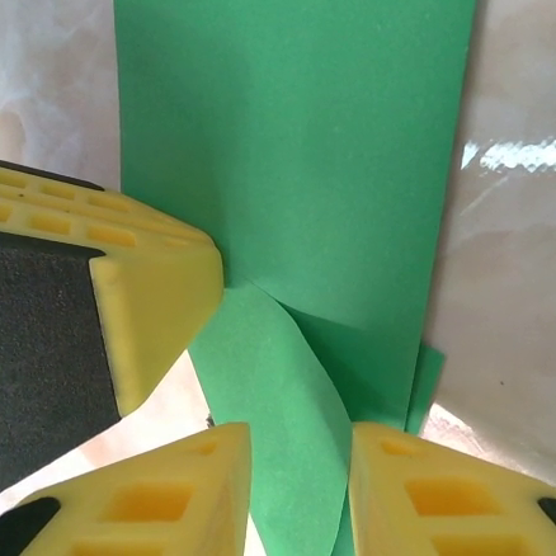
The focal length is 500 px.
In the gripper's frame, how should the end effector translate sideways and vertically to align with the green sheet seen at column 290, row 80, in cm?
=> left by 0.2, then up by 6.0
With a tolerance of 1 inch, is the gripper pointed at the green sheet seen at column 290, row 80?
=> no
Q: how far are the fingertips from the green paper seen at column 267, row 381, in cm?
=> 3.5
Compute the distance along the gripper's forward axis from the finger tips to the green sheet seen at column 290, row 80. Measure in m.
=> 0.041
